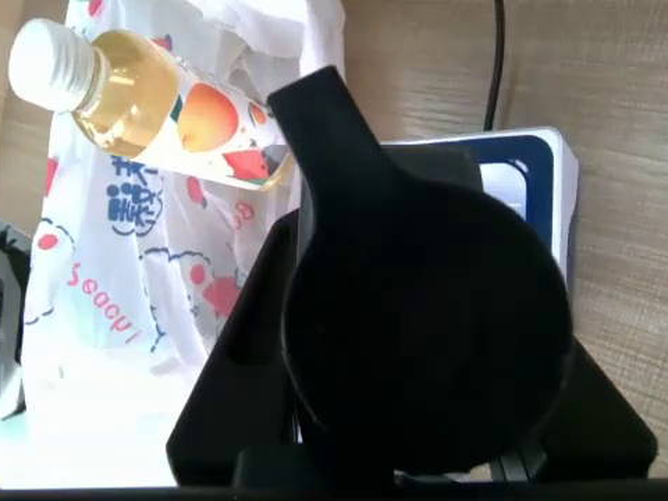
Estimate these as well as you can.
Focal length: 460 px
The depth at the point at (86, 309) is thirty-three centimetres.
Measured from the camera, the scanner at pixel (544, 174) is twenty centimetres away.
Judging by eye, the point at (141, 370) is thirty-four centimetres from the camera.
The point at (532, 84) and the scanner at pixel (544, 174) sit about nine centimetres from each other.
The picture puts the point at (425, 128) at a depth of twenty-nine centimetres.
